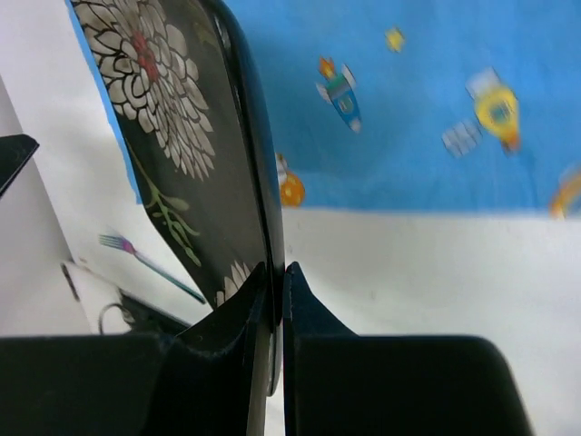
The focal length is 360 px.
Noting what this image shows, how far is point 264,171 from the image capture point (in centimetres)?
11.1

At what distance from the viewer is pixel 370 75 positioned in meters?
0.24

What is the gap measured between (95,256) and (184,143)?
0.57 m

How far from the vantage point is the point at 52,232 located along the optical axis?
0.71 meters

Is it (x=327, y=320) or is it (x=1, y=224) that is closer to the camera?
(x=327, y=320)

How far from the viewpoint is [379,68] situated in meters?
0.23

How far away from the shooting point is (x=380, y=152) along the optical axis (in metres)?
0.26

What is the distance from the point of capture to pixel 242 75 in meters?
0.10

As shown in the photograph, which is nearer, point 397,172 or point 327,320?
point 327,320

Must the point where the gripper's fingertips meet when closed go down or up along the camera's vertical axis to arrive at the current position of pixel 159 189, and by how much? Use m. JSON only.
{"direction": "up", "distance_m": 0.041}

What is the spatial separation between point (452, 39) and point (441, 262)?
0.15 meters

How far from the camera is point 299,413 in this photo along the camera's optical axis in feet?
0.10

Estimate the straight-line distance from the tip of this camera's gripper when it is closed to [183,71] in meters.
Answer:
0.10

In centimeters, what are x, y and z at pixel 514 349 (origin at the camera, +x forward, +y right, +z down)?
(26.8, 16.8, 9.7)

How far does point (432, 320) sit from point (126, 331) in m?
0.63

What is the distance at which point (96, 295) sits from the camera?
2.387ft

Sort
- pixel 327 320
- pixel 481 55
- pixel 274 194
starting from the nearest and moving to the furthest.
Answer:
pixel 327 320 → pixel 274 194 → pixel 481 55

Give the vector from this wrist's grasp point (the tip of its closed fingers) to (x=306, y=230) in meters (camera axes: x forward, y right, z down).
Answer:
(0.186, 0.018, -0.010)

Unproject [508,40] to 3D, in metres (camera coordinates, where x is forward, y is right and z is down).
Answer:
(0.190, 0.116, -0.097)

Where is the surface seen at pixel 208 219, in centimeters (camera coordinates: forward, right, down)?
(21.0, -4.9, -0.1)

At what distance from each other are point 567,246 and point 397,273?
11.8 cm

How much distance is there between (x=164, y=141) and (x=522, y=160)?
0.21m

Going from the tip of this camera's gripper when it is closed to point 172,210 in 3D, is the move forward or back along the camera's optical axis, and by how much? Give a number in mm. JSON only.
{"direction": "forward", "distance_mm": 98}

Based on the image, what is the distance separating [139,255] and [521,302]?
0.50m

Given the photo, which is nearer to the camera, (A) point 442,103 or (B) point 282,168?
(A) point 442,103

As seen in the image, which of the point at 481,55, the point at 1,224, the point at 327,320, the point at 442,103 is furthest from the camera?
the point at 1,224

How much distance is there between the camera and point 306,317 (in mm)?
86
